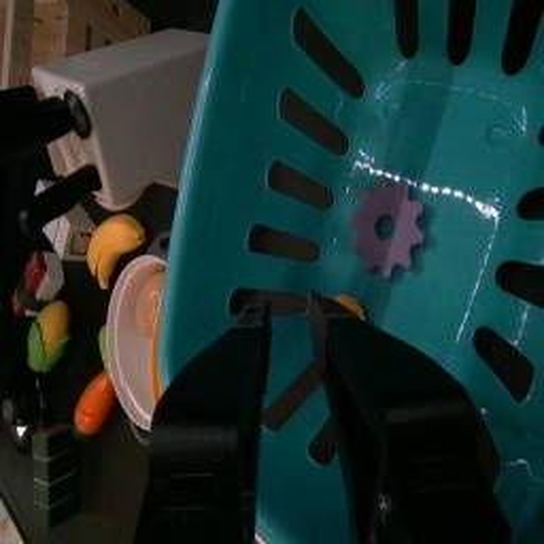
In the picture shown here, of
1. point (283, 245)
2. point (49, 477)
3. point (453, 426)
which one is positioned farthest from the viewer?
point (49, 477)

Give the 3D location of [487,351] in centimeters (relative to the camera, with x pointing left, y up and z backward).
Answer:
(-13.2, -3.7, -20.3)

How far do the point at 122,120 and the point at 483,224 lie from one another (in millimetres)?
251

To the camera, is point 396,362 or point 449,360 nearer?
point 396,362

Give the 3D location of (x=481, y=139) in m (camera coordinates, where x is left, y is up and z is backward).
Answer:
(-0.130, 0.062, -0.207)

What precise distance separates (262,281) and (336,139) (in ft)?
0.310

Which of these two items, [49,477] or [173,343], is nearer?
[173,343]

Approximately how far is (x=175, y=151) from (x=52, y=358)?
31.6 centimetres

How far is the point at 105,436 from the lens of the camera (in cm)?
41.2

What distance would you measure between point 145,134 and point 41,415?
0.402 m

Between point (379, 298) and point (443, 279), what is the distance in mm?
43

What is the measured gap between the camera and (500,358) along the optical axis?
200 mm

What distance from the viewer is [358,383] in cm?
8.6

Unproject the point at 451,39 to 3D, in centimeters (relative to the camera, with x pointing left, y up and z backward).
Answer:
(-10.8, 10.5, -20.0)

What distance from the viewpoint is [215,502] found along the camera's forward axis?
0.067 meters

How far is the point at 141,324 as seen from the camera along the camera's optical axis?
33.7 cm

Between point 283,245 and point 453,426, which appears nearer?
point 453,426

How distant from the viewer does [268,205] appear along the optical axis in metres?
0.218

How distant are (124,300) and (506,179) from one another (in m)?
0.325

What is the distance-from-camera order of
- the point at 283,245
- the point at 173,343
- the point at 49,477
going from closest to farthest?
1. the point at 173,343
2. the point at 283,245
3. the point at 49,477

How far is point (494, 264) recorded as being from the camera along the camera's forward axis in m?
0.203

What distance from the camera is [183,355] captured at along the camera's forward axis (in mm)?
188

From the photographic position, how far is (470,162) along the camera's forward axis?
8.27 inches
